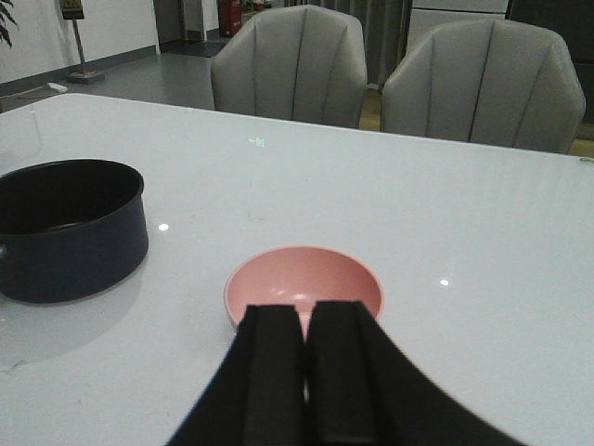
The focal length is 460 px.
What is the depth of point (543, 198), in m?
0.67
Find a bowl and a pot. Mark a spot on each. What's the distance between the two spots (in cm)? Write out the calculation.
Bowl: pixel (300, 276), depth ≈ 44.0 cm
Pot: pixel (97, 241), depth ≈ 43.3 cm
Gap across the image ≈ 19.4 cm
Depth gap = 44.0 − 43.3 = 0.7 cm
Distance = √(gap across the image² + depth gap²) = √(19.4² + 0.7²) = 19.4 cm
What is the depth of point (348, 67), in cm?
125.9
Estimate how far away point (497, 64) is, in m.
1.18
